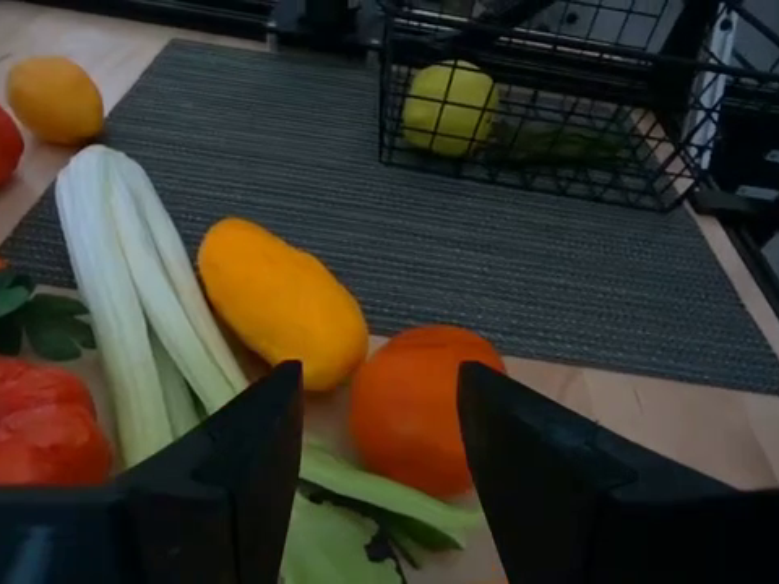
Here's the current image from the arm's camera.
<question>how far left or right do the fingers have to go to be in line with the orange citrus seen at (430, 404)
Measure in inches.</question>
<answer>right 1 in</answer>
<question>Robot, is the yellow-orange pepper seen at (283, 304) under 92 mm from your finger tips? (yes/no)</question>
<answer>no</answer>
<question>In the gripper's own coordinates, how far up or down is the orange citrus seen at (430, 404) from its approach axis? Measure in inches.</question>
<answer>down 2 in</answer>
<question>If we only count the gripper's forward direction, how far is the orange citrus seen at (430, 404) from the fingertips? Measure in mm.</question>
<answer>81 mm</answer>
